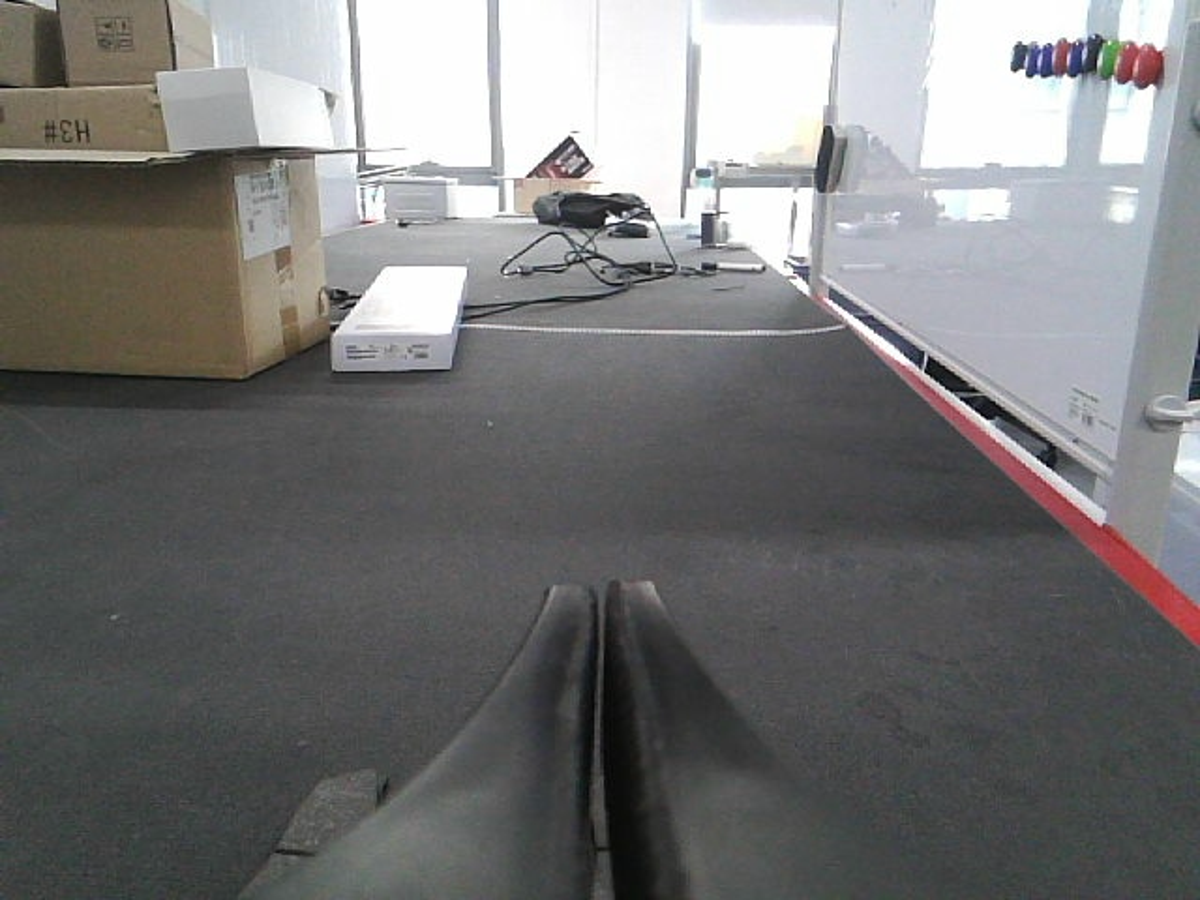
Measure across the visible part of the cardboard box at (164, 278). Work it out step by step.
True size ≈ 23.8 cm
Edge pixels: (164, 158), (164, 374)
Apparent size = 374 − 158 = 216 px
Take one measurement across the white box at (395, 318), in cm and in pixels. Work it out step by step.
True size ≈ 14.1 cm
Edge pixels: (345, 318), (458, 318)
Apparent size = 458 − 345 = 113 px
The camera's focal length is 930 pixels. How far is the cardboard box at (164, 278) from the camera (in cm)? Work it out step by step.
Depth = focal length × true size ÷ apparent size = 930 × 23.8 ÷ 216 = 102.5 cm
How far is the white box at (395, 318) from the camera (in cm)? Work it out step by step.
Depth = focal length × true size ÷ apparent size = 930 × 14.1 ÷ 113 = 116.0 cm
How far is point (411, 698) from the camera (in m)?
0.462
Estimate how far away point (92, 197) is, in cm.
99.8
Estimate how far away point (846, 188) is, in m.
1.611
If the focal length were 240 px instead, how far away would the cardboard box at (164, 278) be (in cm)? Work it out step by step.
Depth = focal length × true size ÷ apparent size = 240 × 23.8 ÷ 216 = 26.4 cm
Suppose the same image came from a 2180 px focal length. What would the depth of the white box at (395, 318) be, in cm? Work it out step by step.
Depth = focal length × true size ÷ apparent size = 2180 × 14.1 ÷ 113 = 272.0 cm
